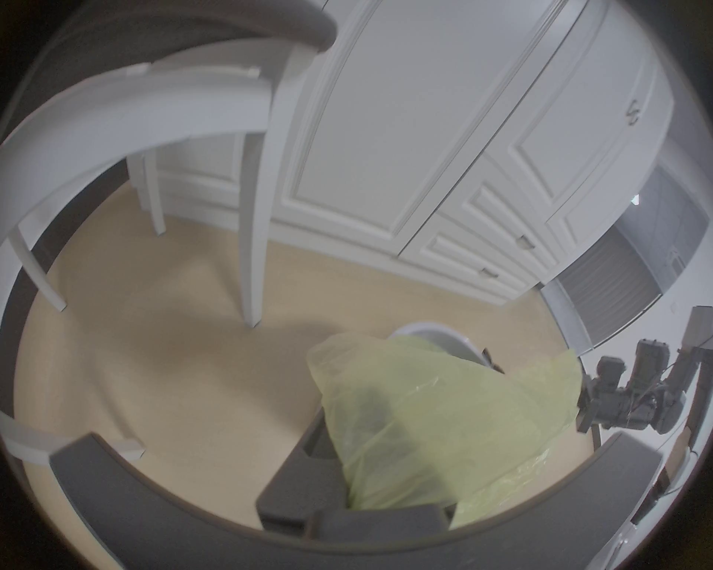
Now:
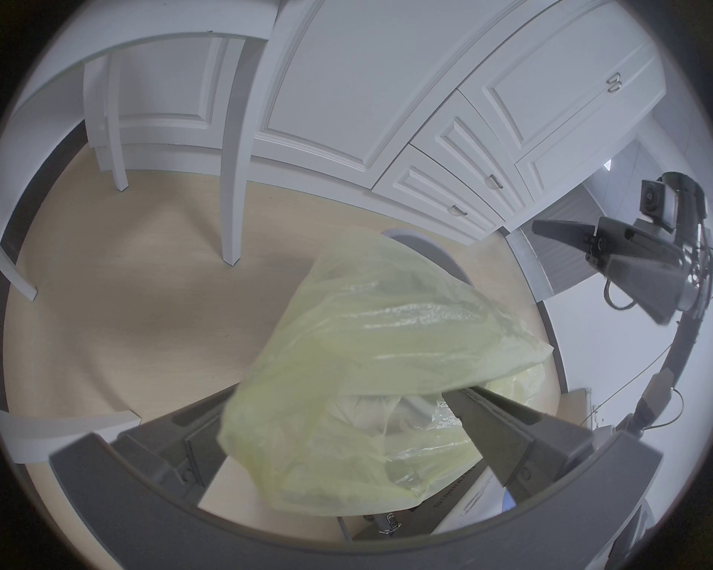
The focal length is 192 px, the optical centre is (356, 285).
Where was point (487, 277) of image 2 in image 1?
[520, 339]
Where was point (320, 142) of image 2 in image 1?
[347, 211]
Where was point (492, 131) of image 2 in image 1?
[521, 191]
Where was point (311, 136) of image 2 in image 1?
[338, 206]
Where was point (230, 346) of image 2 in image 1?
[240, 406]
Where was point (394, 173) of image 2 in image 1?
[422, 240]
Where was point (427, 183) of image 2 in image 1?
[455, 249]
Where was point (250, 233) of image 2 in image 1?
[275, 297]
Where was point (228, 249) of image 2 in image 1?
[248, 312]
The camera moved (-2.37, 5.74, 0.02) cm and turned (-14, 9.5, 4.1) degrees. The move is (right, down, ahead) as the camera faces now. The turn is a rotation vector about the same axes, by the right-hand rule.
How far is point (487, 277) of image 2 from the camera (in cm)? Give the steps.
Same point in image 1: (520, 339)
Lens distortion: too large to triangulate
Depth by eye ~ 101.8 cm
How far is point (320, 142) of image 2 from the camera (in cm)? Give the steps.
Same point in image 1: (347, 211)
Lens distortion: too large to triangulate
Depth by eye ~ 38.3 cm
